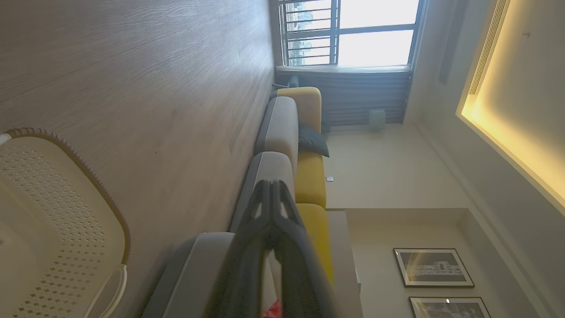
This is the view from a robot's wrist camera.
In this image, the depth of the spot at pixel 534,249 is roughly 206.4 centimeters.
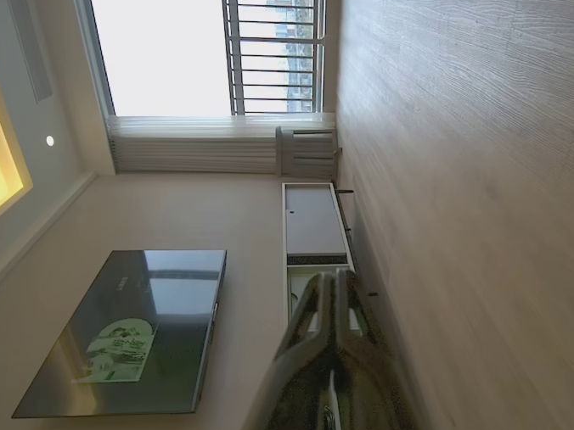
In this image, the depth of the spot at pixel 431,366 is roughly 145.7 centimeters.
